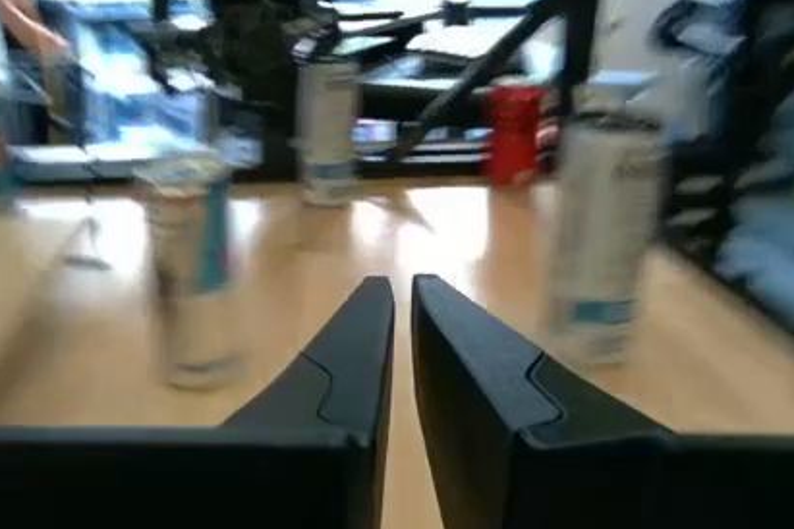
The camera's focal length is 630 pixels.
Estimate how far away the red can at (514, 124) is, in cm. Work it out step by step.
Real size ≈ 12.3 cm
Edge pixels: (510, 186), (518, 79)
Apparent size = √((518 − 510)² + (186 − 79)²) = 107 px
Distance = focal length × real size / apparent size = 630 × 12.3 / 107 = 72.4 cm
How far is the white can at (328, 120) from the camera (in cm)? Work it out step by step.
Real size ≈ 15.5 cm
Edge pixels: (328, 58), (328, 205)
Apparent size = 205 − 58 = 147 px
Distance = focal length × real size / apparent size = 630 × 15.5 / 147 = 66.4 cm
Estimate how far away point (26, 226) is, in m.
0.508
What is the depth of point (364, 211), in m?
0.659
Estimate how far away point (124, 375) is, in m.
0.391
